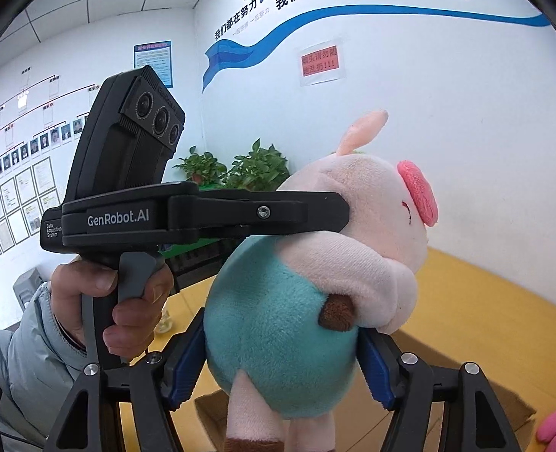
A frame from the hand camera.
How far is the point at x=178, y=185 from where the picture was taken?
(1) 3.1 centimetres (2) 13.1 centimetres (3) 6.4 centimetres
(3)
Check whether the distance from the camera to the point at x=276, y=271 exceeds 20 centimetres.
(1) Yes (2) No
(2)
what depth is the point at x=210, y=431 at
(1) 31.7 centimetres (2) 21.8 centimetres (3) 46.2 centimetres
(2)
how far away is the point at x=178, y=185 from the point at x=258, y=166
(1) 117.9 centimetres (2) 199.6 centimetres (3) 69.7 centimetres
(1)
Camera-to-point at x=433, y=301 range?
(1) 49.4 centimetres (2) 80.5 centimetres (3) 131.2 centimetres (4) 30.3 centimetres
(1)
